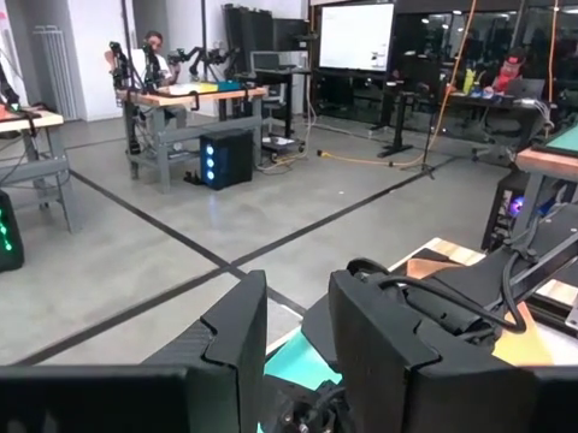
- point (384, 35) depth from viewpoint: 5.03 meters
- point (456, 288) depth from viewpoint: 0.34 meters
- point (121, 168) depth from viewpoint: 3.95 meters
- point (6, 245) depth from viewpoint: 2.19 meters
- point (564, 138) depth from viewpoint: 2.01 meters
- point (471, 164) depth from viewpoint: 4.36 meters
